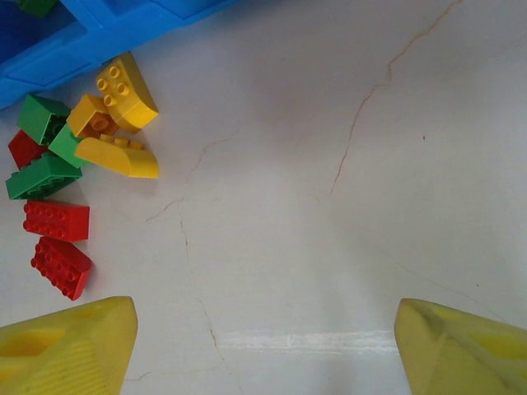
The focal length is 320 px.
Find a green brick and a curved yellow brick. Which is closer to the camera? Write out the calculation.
Green brick: at (48, 173), depth ≈ 27.6 cm
Curved yellow brick: at (121, 155), depth ≈ 24.3 cm
Depths: 24.3 < 27.6
Answer: curved yellow brick
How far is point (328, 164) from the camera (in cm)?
21.3
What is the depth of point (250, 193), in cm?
23.6
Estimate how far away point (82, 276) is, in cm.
28.5
